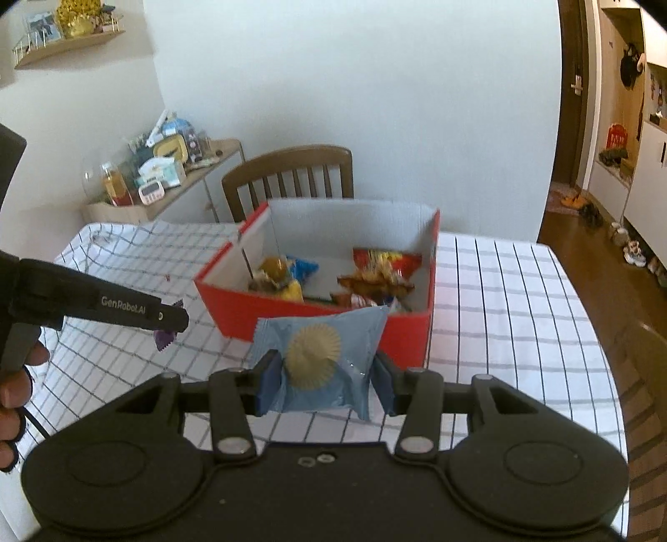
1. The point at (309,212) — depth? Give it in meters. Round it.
About 0.49m.
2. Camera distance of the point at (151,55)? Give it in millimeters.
About 922mm.
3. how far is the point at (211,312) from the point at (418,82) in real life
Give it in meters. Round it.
About 1.01m.
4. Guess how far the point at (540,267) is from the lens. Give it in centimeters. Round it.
About 45cm.
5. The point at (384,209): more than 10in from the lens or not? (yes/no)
Yes.
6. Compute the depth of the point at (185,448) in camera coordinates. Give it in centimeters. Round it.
About 5cm.
